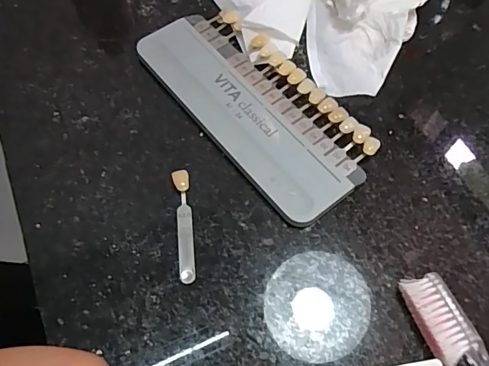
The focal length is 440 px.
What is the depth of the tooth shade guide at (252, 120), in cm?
24.5
